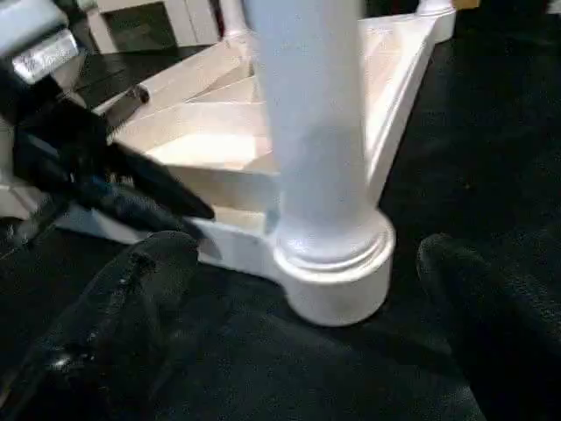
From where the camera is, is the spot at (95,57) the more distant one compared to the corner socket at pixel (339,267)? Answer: Yes.
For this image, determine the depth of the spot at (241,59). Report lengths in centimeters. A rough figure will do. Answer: 53 centimeters.
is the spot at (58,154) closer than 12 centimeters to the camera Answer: No.
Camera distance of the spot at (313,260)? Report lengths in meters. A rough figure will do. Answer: 0.15 meters.
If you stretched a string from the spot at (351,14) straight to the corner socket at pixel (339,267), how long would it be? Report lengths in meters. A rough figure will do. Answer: 0.09 meters.
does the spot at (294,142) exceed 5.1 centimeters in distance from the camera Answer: Yes.
